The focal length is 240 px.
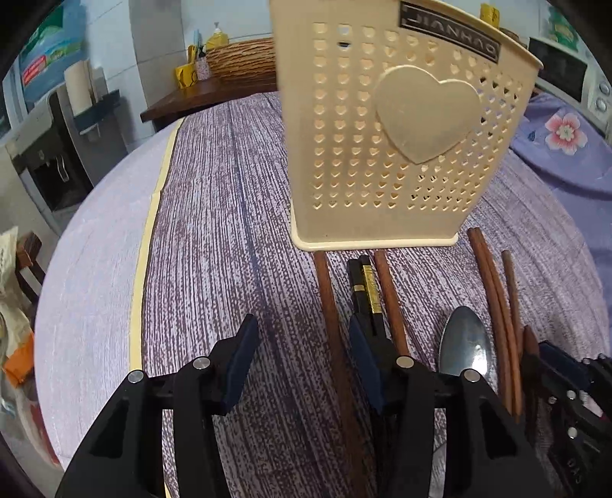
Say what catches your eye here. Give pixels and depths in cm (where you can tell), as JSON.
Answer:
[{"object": "wicker basket", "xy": [245, 61], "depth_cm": 47.8}, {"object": "water dispenser", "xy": [57, 153]}, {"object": "microwave", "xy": [559, 73]}, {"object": "cream heart-patterned utensil holder", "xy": [383, 153], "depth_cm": 10.1}, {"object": "purple-streaked tablecloth", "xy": [230, 230], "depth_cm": 17.2}]

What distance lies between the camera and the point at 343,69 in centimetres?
6.7

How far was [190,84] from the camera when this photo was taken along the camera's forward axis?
26.72 inches

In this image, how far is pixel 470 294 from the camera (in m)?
0.13

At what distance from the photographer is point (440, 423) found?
0.09 meters

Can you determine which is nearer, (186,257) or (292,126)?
(292,126)

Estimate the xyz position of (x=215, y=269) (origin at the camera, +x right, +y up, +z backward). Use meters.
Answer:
(-0.061, -0.008, -0.151)

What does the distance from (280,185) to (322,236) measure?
7.9 centimetres

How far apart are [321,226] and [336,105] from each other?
7.8 centimetres

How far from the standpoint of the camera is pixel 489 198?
0.656 feet

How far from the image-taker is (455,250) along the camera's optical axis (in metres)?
0.16

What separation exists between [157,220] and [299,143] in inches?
6.26

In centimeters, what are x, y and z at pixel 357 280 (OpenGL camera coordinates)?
(3.1, -1.4, -13.8)

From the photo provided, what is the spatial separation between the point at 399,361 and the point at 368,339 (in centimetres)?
1.9

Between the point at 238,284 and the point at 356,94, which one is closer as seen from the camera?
the point at 356,94

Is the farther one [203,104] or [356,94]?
[203,104]

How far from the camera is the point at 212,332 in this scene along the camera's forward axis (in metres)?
0.12

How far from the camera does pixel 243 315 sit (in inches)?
5.20
